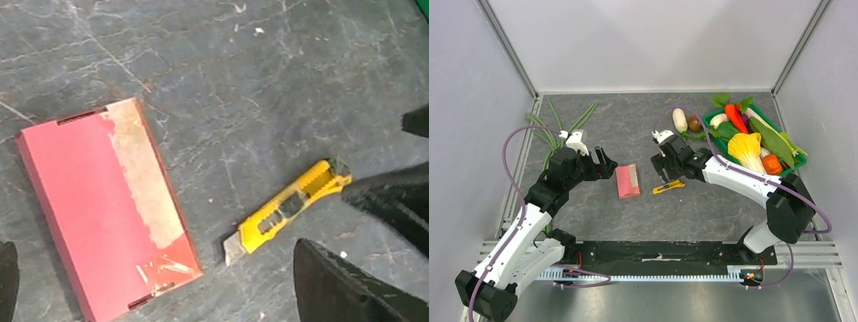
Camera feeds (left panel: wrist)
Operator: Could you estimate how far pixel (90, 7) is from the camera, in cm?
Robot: 35.9
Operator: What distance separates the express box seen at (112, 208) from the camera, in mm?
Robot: 310
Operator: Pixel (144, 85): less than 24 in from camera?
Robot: Yes
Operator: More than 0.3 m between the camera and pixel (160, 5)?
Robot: Yes
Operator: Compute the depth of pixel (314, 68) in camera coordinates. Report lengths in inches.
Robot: 18.2
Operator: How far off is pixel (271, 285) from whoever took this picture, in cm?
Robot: 39.4
